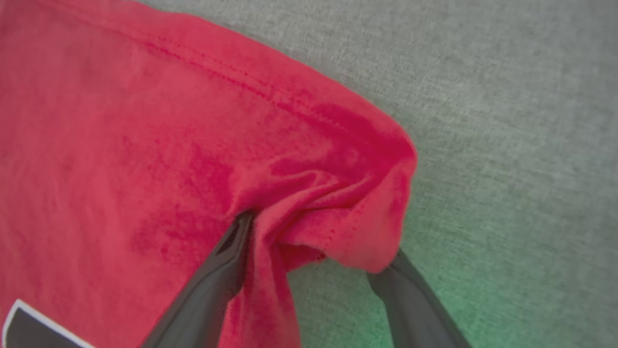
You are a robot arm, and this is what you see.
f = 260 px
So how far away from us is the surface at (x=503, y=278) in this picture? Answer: About 88mm.
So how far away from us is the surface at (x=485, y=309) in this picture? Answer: About 88mm.
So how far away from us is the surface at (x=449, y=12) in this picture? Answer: About 96mm.
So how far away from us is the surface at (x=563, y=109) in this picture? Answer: About 88mm.
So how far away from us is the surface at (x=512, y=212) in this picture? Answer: About 89mm.
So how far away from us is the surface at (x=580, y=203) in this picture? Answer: About 86mm.
